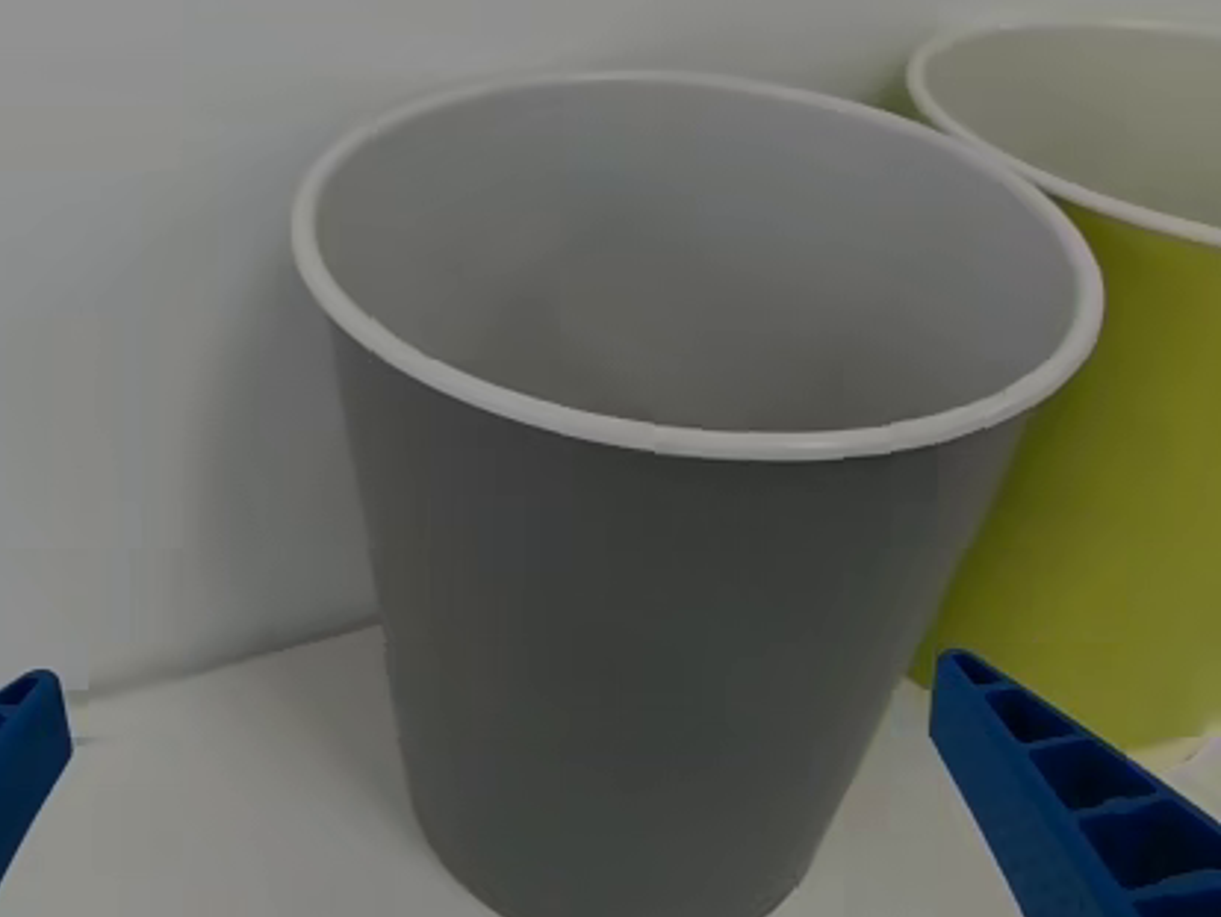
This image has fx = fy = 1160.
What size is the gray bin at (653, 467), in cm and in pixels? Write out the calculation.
Real size: about 27.0 cm
Edges: (410, 792), (793, 91)
Size in pixels = sqrt((793 - 410)^2 + (792 - 91)^2) = 799 px
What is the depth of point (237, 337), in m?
0.395
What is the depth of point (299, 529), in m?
0.451
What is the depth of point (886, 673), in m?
0.317
